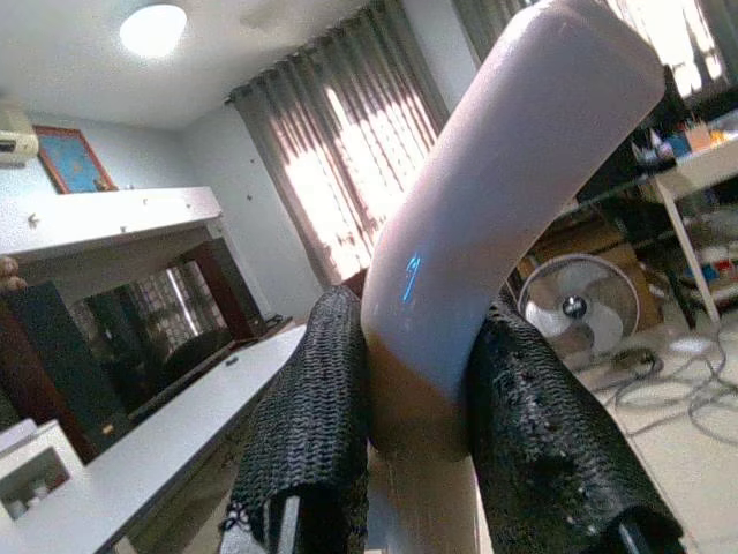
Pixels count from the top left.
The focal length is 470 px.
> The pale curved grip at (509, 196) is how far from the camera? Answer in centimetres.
Approximately 6.8 centimetres.
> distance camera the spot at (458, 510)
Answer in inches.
Approximately 3.5 inches.
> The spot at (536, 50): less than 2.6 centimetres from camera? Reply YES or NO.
NO.
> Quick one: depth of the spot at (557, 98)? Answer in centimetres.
Approximately 6.4 centimetres.
